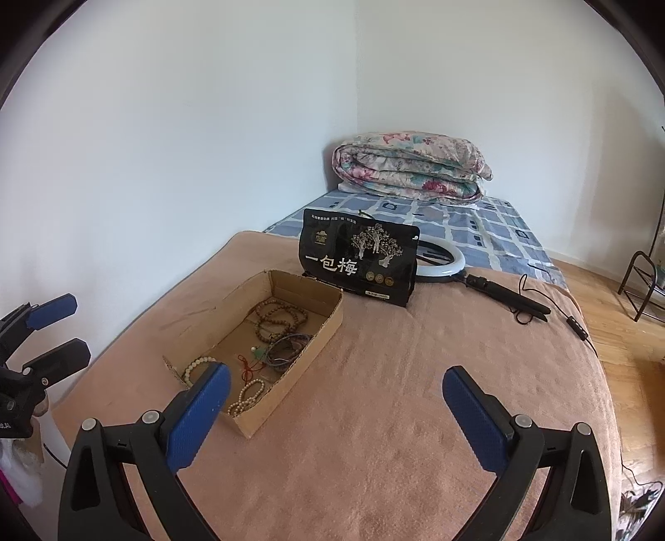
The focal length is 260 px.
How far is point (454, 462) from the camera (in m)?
0.229
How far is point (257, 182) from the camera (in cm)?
76.5
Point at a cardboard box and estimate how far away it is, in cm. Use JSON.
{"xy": [227, 335], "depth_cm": 41.5}
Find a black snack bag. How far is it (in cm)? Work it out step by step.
Location: (363, 256)
Opposite edges: (350, 291), (364, 217)
Apparent span = √((364 − 350)² + (291 − 217)²) = 75 px
Real span ≈ 14.5 cm
Distance = focal length × real span / apparent span = 260 × 14.5 / 75 = 50.3 cm
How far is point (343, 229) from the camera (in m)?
0.480
